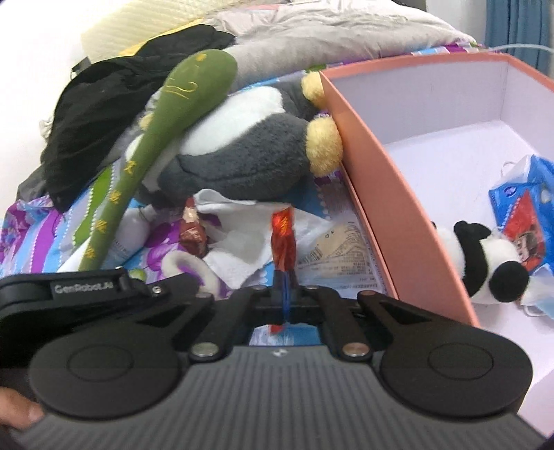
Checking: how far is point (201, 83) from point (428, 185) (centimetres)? 28 centimetres.
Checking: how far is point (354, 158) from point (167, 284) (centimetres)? 17 centimetres.
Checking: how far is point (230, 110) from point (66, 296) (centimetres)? 24 centimetres.
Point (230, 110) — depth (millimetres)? 265 millimetres.
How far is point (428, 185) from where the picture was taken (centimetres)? 25 centimetres.
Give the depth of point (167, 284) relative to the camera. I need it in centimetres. 16 centimetres.
